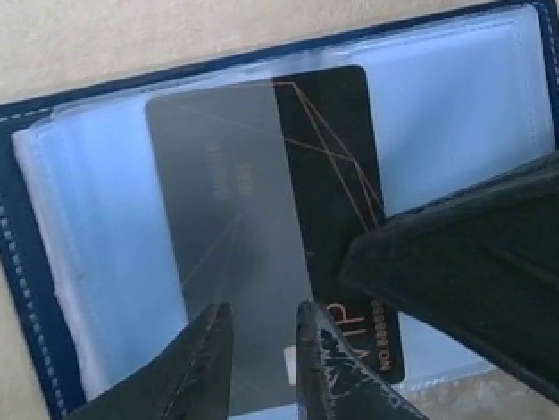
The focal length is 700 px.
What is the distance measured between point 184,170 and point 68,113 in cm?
3.0

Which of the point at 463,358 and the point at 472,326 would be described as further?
the point at 463,358

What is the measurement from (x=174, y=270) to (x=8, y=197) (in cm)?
4.3

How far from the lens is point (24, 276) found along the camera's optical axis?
0.169m

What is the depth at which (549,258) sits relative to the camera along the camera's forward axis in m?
0.148

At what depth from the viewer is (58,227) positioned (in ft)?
0.543

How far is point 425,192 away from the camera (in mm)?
188

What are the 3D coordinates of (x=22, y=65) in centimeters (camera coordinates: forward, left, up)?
(16.3, 6.0, 3.4)

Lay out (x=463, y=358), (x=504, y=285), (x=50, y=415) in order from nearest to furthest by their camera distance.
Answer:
(x=504, y=285), (x=50, y=415), (x=463, y=358)

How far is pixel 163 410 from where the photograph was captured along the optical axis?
0.088 meters

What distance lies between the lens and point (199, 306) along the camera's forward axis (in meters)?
0.178

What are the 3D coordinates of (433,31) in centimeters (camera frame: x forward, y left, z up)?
(18.2, -4.1, 4.7)

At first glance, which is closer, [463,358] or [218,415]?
[218,415]

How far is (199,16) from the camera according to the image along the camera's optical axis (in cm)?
17.2

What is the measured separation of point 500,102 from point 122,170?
103 mm

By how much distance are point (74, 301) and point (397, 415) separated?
0.107 metres

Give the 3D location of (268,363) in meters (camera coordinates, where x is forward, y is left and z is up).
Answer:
(0.186, 0.003, -0.041)

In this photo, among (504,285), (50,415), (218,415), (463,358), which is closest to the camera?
(218,415)

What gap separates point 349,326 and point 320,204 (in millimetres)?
35

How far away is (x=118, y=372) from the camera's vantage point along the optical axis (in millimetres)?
176

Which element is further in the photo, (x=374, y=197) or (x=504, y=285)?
(x=374, y=197)

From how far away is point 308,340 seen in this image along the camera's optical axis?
0.384 ft

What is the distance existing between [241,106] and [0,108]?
57mm
